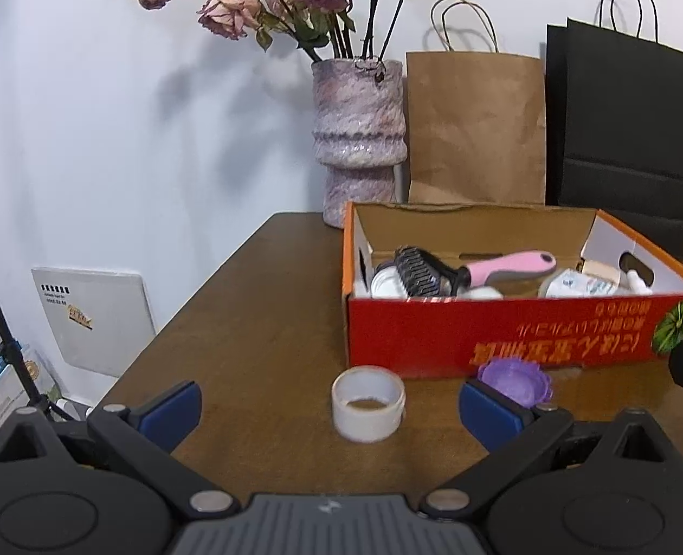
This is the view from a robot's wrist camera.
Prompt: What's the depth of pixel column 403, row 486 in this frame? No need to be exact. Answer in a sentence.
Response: That's 0.20 m.

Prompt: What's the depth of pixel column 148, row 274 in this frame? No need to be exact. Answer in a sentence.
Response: That's 0.82 m.

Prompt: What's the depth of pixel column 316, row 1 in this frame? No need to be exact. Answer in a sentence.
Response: That's 0.38 m.

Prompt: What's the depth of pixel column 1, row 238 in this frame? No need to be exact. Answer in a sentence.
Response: That's 0.88 m.

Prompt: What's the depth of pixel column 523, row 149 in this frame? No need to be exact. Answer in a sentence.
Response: That's 0.51 m.

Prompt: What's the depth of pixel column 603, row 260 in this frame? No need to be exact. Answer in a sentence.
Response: That's 0.42 m.

